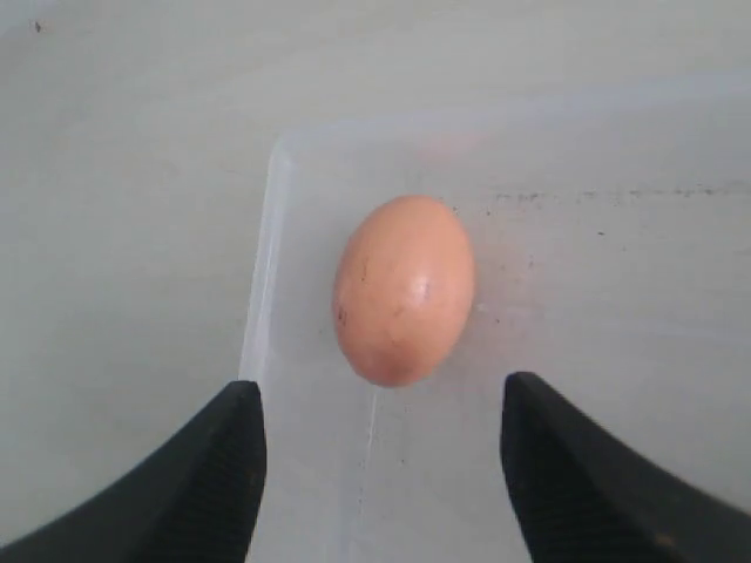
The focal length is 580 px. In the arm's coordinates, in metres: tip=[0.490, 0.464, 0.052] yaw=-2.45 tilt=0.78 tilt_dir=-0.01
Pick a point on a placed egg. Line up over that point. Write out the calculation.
Placed egg: at (405, 275)
Spot straight below the gripper: (514, 394)
Error right in the image ≈ -0.014 m
Error up in the image ≈ 0.034 m
Image right, in the arm's axes = (cos(yaw), sin(yaw)) = (cos(-2.45), sin(-2.45)) = (-0.770, -0.638)
Image up, in the arm's axes = (-sin(yaw), cos(yaw)) = (0.638, -0.770)
Move = error right · image right + error up · image up = -0.014 · (-0.770, -0.638) + 0.034 · (0.638, -0.770) = (0.032, -0.017) m
Target = tip + move = (0.490, 0.464) + (0.032, -0.017) = (0.522, 0.447) m
Distance to move = √(0.032² + (-0.017)²) = 0.036 m
Lined up to begin with (within 0.02 m)? 0.036 ≥ 0.02, so no
